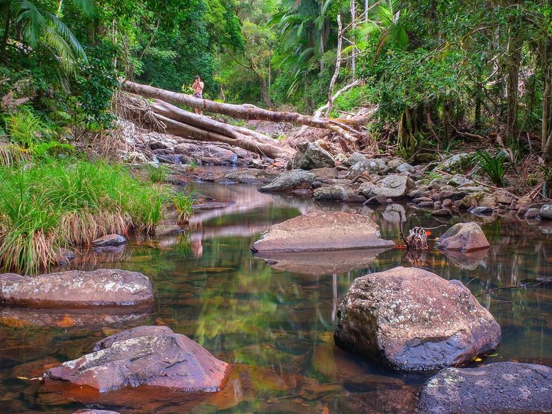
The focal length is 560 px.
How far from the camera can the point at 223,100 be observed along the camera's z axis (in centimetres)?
3786

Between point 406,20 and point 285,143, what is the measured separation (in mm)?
9390

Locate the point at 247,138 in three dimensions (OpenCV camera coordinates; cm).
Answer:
(-99, -247, 1992)

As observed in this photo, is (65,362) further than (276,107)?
No

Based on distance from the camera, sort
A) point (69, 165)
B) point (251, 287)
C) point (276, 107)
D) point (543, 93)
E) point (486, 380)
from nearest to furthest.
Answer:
point (486, 380)
point (251, 287)
point (69, 165)
point (543, 93)
point (276, 107)

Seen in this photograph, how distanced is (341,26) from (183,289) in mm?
24068

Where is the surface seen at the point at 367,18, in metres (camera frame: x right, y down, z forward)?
(4.00, -8.20, 23.87)

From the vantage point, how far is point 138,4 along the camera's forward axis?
12972 mm

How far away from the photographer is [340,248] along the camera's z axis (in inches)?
270

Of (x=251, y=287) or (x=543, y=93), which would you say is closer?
(x=251, y=287)

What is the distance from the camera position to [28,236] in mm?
5698

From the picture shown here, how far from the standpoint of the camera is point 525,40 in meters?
10.0

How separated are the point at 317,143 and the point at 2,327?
13.7 m

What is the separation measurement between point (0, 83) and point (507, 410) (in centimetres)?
1004

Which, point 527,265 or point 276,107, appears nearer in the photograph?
point 527,265

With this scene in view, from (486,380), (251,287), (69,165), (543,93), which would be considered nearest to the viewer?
(486,380)

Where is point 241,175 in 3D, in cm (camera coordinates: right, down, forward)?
(-95, -89, 1584)

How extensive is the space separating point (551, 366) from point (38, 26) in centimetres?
1048

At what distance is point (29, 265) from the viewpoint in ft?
18.3

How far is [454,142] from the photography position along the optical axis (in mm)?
14532

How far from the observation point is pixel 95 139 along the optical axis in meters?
12.5

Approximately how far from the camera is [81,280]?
4700mm

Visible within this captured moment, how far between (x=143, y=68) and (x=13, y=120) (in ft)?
55.6
